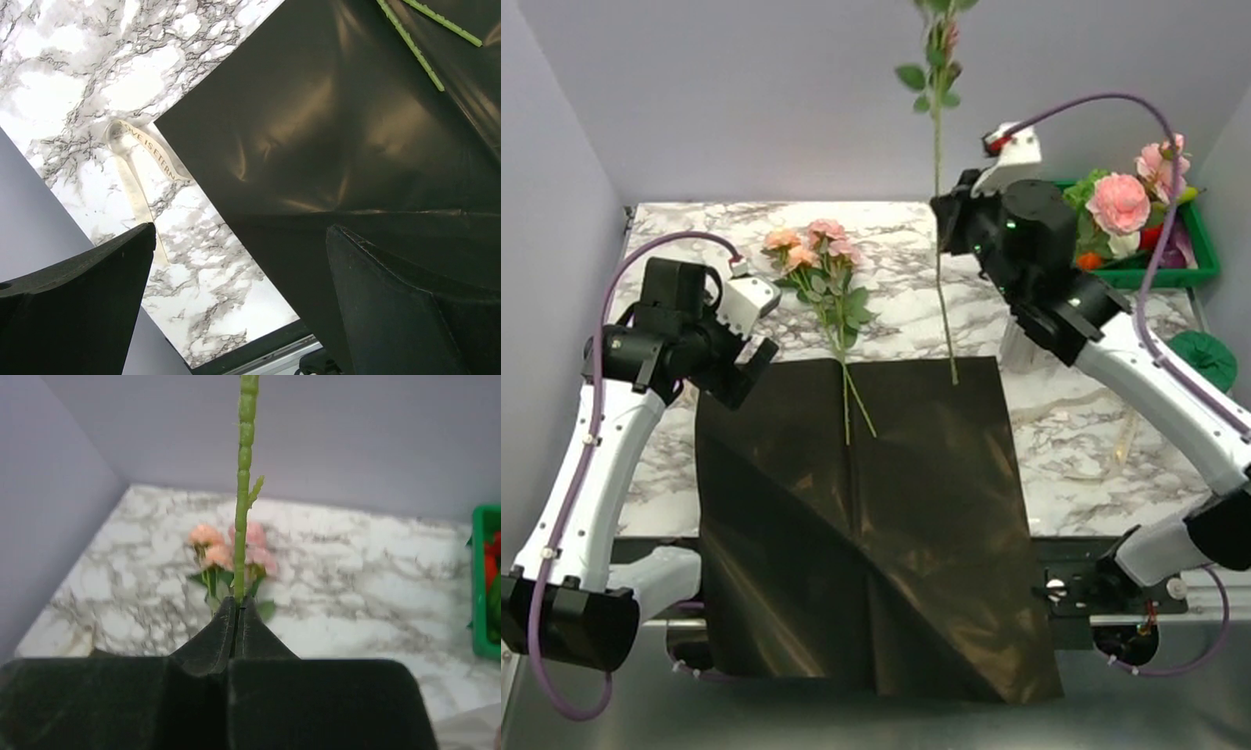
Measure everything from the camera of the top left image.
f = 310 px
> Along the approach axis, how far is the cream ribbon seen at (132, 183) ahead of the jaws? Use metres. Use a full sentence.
To be level with the cream ribbon seen at (132, 183), the gripper must still advance 0.179 metres.
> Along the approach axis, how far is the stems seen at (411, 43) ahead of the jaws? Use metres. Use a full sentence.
To be level with the stems seen at (411, 43), the gripper must still advance 0.204 metres.
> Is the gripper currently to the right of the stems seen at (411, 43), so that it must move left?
No.
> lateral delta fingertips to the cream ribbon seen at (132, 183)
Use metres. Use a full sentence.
To be in line with the cream ribbon seen at (132, 183), the fingertips should slide 0.149 metres to the left.
